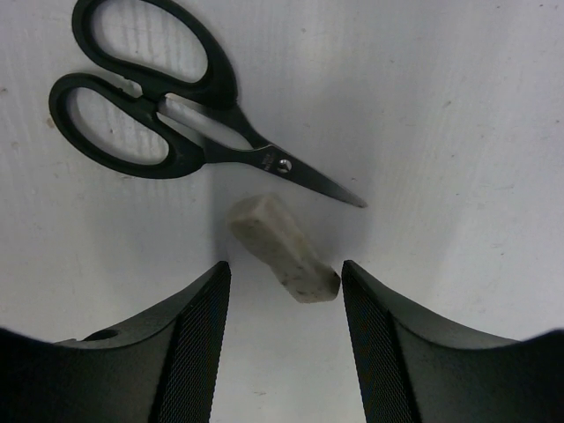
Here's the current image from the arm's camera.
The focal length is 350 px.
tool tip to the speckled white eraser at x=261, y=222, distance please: It measures 2.6 centimeters.
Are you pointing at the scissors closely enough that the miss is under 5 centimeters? No
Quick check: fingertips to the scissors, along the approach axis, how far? About 2.3 centimeters.
